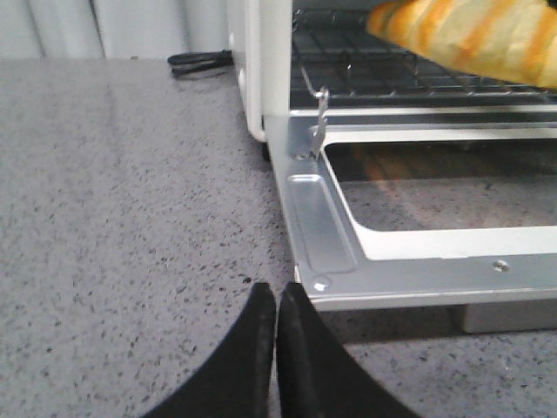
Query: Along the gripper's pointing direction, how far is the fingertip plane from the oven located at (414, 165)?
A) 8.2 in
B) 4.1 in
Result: A) 8.2 in
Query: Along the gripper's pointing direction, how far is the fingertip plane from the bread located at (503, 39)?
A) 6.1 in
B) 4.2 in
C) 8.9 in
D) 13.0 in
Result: A) 6.1 in
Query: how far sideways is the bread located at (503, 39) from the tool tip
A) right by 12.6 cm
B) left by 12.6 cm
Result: A) right by 12.6 cm
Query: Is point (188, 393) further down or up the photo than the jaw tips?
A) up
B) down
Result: B) down
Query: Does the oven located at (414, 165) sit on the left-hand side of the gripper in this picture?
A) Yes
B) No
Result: B) No
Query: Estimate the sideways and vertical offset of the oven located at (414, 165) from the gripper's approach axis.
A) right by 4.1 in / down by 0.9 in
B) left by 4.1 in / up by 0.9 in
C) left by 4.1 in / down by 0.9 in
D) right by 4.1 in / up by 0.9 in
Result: A) right by 4.1 in / down by 0.9 in
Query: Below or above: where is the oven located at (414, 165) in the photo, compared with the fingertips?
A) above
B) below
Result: A) above
